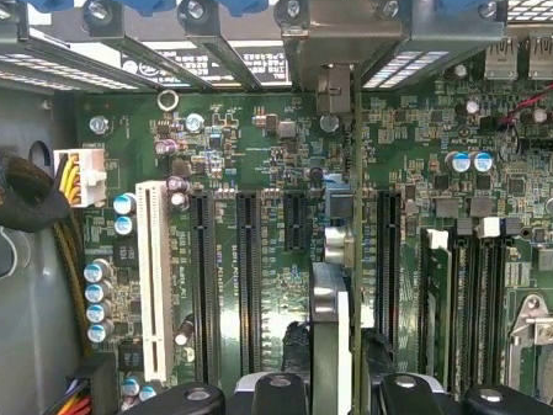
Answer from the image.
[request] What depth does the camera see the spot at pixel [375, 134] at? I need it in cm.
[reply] 20.9 centimetres.
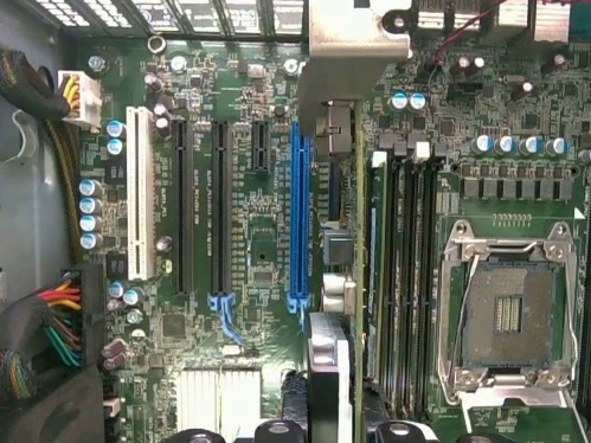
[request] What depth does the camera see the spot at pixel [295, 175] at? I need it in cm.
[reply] 24.2 centimetres.
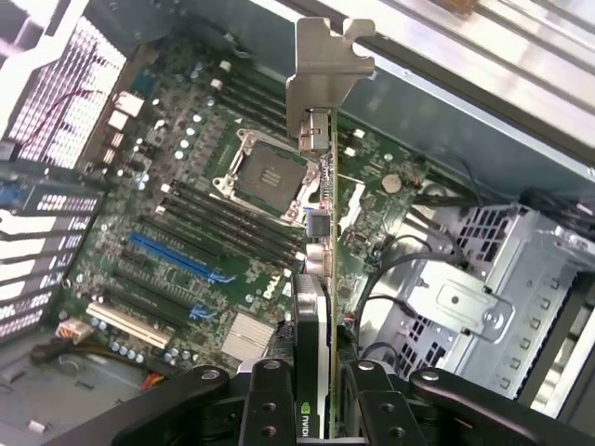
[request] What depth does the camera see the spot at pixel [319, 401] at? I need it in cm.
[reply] 12.8 centimetres.
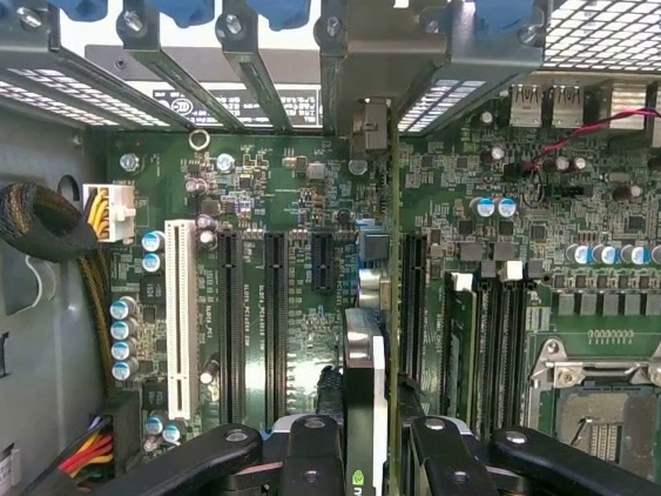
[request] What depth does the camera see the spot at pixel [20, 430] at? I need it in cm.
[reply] 16.2 centimetres.
